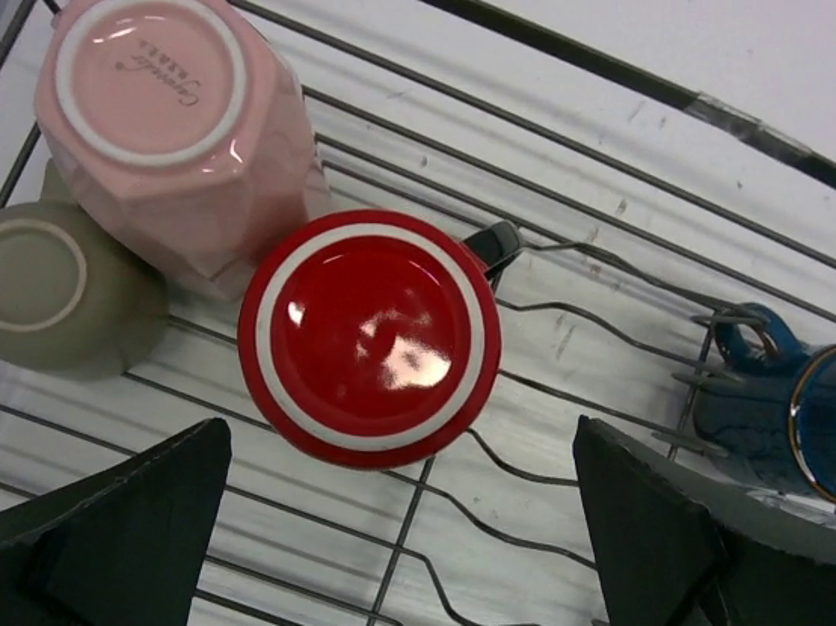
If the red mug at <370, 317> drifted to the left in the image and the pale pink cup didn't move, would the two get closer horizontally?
yes
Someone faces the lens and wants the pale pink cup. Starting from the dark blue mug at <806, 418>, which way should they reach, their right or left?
right
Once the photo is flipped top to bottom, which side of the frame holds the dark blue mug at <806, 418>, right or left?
right
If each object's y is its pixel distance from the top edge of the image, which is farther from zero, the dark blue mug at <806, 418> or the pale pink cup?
the dark blue mug
